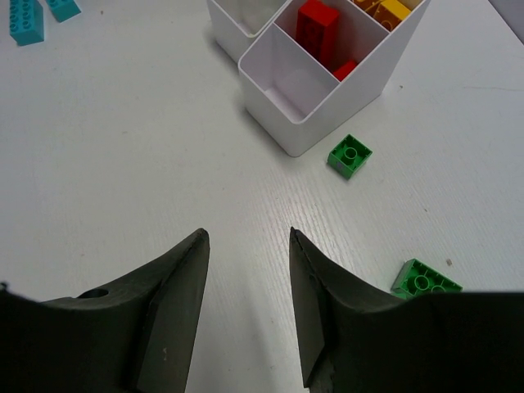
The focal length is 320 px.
**When listing objects in order starting from the image's right edge, does the red lego at x=317, y=24 come after or before the gripper?**
before

**Gripper's leading side when heading for the red lego at x=317, y=24, camera view: right or left?**
right

